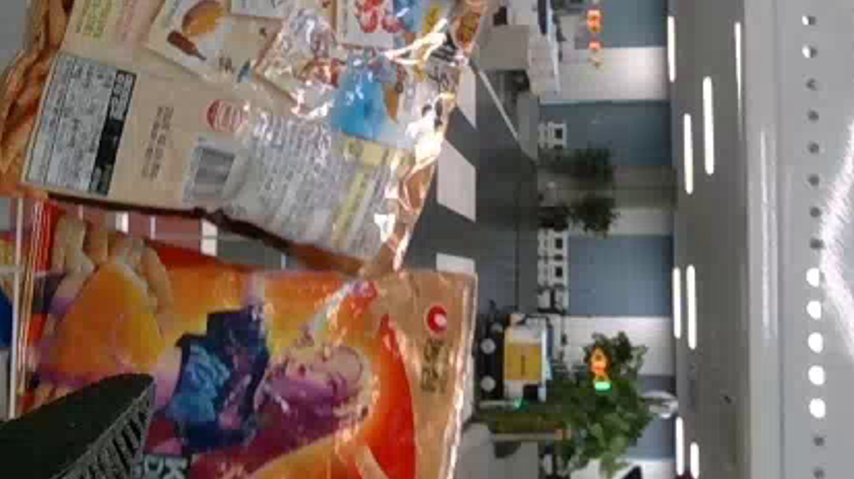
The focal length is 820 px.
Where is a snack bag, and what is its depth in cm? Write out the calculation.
Position in the image: (309, 387)
Edges: (24, 375), (456, 446)
Size in pixels = √((456 - 24)² + (446 - 375)²) = 438 px
True size ≈ 20.7 cm
Depth = focal length · true size / size in pixels = 820 · 20.7 / 438 = 38.8 cm
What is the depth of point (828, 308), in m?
0.404
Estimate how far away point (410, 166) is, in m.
0.421
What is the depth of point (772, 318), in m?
0.404
